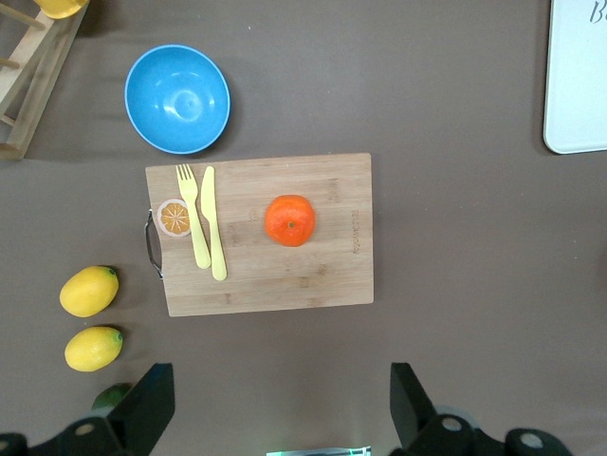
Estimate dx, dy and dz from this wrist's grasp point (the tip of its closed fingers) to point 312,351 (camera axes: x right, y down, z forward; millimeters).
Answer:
(20, 141, 461)

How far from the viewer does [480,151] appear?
0.559m

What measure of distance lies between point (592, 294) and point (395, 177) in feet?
1.327

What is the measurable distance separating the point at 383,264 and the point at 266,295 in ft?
0.641

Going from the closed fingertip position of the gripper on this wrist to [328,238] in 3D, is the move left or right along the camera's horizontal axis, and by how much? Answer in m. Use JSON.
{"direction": "right", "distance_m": 0.044}

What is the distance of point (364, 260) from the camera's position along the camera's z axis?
57.8 cm

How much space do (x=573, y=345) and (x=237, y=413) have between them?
60.6 cm

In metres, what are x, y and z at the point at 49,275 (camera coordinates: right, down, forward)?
(-0.407, 0.069, 0.578)

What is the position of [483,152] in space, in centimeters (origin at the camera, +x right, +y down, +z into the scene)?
(27.0, -12.2, 55.9)

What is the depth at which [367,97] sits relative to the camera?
0.534 meters

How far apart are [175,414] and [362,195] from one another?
0.500 meters

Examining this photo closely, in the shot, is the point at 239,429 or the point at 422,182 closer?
the point at 422,182

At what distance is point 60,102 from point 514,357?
835mm

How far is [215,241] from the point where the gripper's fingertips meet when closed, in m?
0.417

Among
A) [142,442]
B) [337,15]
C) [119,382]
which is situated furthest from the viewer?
[119,382]

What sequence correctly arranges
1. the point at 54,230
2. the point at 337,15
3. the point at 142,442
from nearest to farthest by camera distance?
the point at 142,442, the point at 337,15, the point at 54,230

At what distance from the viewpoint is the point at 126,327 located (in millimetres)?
603

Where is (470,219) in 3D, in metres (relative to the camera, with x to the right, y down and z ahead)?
(0.262, -0.019, 0.583)

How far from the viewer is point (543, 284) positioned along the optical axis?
2.014 feet

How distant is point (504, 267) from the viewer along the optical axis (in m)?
0.604

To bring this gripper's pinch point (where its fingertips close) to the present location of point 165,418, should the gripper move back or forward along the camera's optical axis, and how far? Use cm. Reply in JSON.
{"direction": "back", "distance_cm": 2.4}

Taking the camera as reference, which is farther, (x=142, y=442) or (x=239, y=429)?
(x=239, y=429)

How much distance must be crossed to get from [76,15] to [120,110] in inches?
4.88

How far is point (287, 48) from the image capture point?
51.5 cm

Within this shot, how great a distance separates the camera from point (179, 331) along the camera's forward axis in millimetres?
607

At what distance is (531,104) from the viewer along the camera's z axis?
0.546 m
